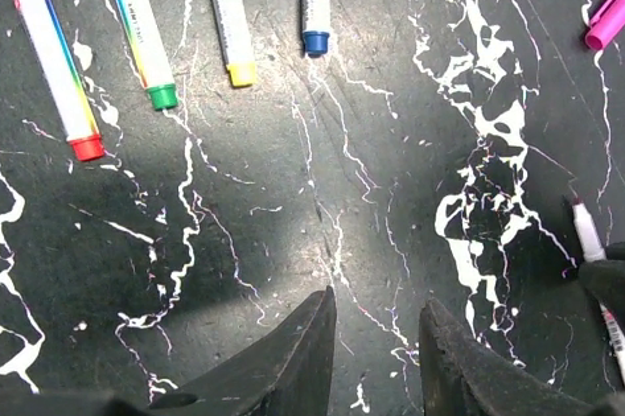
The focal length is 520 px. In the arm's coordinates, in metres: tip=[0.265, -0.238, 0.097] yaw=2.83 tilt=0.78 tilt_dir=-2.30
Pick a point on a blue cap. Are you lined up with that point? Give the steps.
Blue cap: pixel (315, 40)
Going straight down, the gripper lands at: (305, 251)
Offset right in the image ~ 0.003 m
Offset up in the image ~ 0.086 m
Image right, in the arm's axes = (cos(yaw), sin(yaw)) = (cos(2.83), sin(2.83)) = (-0.952, 0.307)
Image up, in the arm's axes = (-sin(yaw), cos(yaw)) = (-0.307, -0.952)
Move = offset right * image right + offset up * image up = 0.003 * (-0.952, 0.307) + 0.086 * (-0.307, -0.952) = (-0.029, -0.081) m
Target = tip + move = (0.265, -0.238) + (-0.029, -0.081) = (0.236, -0.319) m
Length of the move = sqrt((-0.029)**2 + (-0.081)**2) = 0.086 m
Lined up (within 0.02 m)? 0.086 >= 0.02, so no
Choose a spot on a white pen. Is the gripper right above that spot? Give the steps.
White pen: pixel (591, 244)
Going straight down, the gripper lands at: (305, 251)
Offset right in the image ~ 0.150 m
Offset up in the image ~ -0.005 m
Image right, in the arm's axes = (cos(yaw), sin(yaw)) = (cos(2.83), sin(2.83)) = (-0.952, 0.307)
Image up, in the arm's axes = (-sin(yaw), cos(yaw)) = (-0.307, -0.952)
Move = offset right * image right + offset up * image up = 0.150 * (-0.952, 0.307) + (-0.005) * (-0.307, -0.952) = (-0.141, 0.051) m
Target = tip + move = (0.265, -0.238) + (-0.141, 0.051) = (0.124, -0.187) m
Length of the move = sqrt((-0.141)**2 + 0.051**2) = 0.150 m
Lined up (within 0.02 m)? 0.150 >= 0.02, so no
